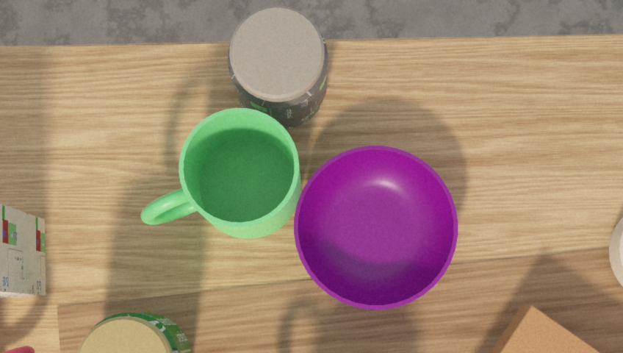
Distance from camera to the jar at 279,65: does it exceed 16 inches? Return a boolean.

true

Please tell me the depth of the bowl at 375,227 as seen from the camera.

Looking through the camera, the bowl at 375,227 is about 30.2 inches away.

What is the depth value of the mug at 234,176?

From the viewpoint of this photo, the mug at 234,176 is 30.4 inches away.

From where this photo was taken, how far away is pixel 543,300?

From where the picture was taken, pixel 543,300 is about 30.0 inches away.

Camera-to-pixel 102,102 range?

From the look of it, pixel 102,102 is 30.9 inches from the camera.

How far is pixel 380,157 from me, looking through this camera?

Pixel 380,157 appears at a camera distance of 29.7 inches.

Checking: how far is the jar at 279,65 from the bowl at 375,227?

The distance separating the jar at 279,65 and the bowl at 375,227 is roughly 6.1 inches.

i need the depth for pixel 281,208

The estimated depth of pixel 281,208 from the camera is 26.5 inches.

